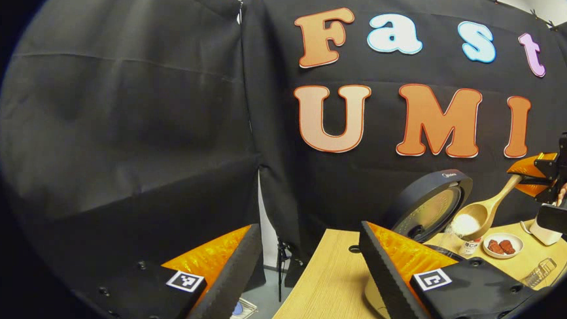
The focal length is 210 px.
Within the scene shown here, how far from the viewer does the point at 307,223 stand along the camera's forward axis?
111.0 cm

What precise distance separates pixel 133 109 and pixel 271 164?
69.8 centimetres

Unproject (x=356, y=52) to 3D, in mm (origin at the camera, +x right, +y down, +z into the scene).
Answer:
(292, -494, 711)

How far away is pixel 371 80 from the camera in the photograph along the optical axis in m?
0.71

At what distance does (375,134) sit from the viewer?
0.75 meters

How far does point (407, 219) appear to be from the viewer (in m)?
0.34

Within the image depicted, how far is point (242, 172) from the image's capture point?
886mm

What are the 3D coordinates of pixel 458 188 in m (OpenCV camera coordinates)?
(0.342, 0.080, 0.304)

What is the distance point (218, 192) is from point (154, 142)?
330 millimetres

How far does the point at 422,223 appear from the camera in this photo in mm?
372

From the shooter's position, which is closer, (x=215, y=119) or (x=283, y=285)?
(x=215, y=119)

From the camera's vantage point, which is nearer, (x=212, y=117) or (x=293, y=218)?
(x=212, y=117)

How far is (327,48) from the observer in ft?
2.49

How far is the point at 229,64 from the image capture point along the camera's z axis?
2.713 feet

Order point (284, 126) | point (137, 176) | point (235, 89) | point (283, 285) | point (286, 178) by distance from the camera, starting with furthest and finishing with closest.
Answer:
point (283, 285)
point (286, 178)
point (284, 126)
point (235, 89)
point (137, 176)

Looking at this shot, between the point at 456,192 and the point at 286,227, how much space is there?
3.019ft

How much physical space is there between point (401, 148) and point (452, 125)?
0.795 ft

